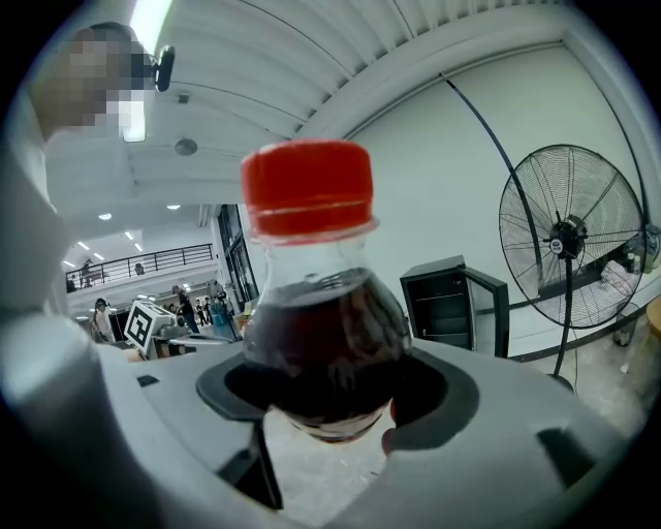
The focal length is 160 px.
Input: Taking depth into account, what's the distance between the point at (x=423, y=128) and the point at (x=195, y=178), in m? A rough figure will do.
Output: 2.76 metres
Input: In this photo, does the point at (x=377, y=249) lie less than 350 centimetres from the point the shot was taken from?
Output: Yep
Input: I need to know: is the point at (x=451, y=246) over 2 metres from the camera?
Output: Nope
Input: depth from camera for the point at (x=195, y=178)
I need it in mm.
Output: 1583 millimetres
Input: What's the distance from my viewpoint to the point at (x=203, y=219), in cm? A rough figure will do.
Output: 583 centimetres
